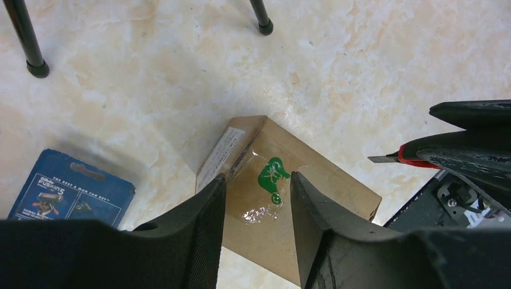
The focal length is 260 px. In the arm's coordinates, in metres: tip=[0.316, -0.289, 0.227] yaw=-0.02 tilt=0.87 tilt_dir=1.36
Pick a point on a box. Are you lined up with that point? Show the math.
Box: pixel (258, 153)
Where the gripper would land if lowered vertically: (250, 172)
Offset right in the image ≈ 0.006 m
Offset up in the image ≈ 0.013 m
Image right, in the arm's axes = (cos(yaw), sin(yaw)) = (cos(-0.02), sin(-0.02)) = (1.000, -0.020)
Image up, in the arm's axes = (-sin(yaw), cos(yaw)) = (0.020, 1.000)
Move = offset right × image right + offset up × image up = 0.006 × (1.000, -0.020) + 0.013 × (0.020, 1.000) = (0.006, 0.013) m
Goal = tip + move = (0.316, -0.289) + (0.006, 0.013) = (0.322, -0.276) m
Distance to move = √(0.006² + 0.013²) = 0.014 m
Lined up (within 0.02 m)? 0.014 < 0.02, so yes
